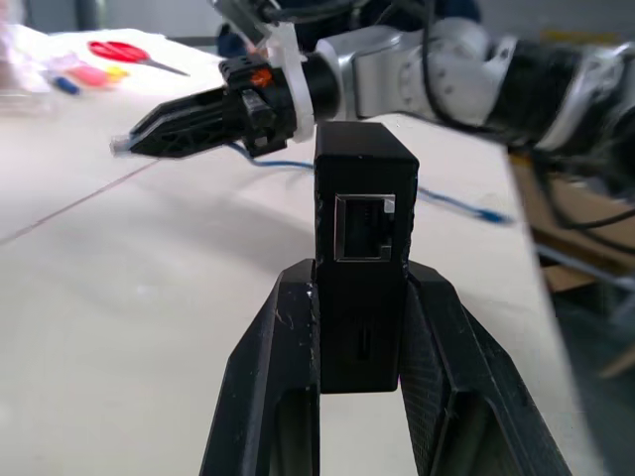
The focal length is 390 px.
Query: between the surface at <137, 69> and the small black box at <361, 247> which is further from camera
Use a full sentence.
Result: Out of the surface at <137, 69> and the small black box at <361, 247>, the one further from the camera is the surface at <137, 69>.
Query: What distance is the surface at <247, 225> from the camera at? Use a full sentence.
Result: From where the picture was taken, the surface at <247, 225> is about 322mm away.
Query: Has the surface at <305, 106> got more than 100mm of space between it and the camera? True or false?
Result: True.
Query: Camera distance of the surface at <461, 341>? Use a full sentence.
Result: The z-distance from the camera to the surface at <461, 341> is 67mm.
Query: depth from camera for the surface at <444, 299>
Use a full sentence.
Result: Looking through the camera, the surface at <444, 299> is about 77mm away.
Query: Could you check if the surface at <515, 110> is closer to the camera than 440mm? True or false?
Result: True.
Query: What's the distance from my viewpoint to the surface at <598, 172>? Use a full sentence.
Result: In camera coordinates, the surface at <598, 172> has a depth of 255mm.
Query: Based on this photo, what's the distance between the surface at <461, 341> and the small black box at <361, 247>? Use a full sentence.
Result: The Euclidean distance from the surface at <461, 341> to the small black box at <361, 247> measures 27mm.
